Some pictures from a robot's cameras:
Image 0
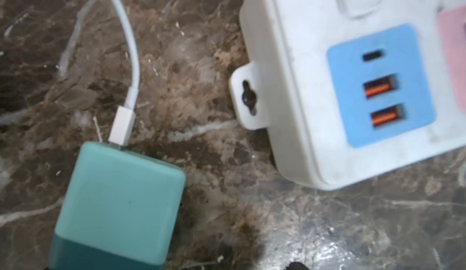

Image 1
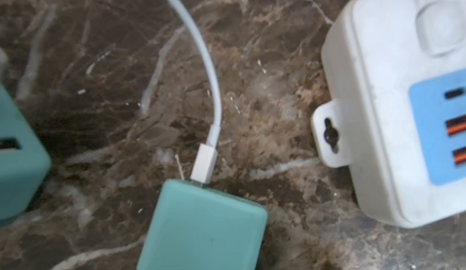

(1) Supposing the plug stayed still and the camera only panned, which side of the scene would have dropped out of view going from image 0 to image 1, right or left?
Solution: Right.
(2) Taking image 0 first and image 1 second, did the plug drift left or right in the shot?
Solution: Right.
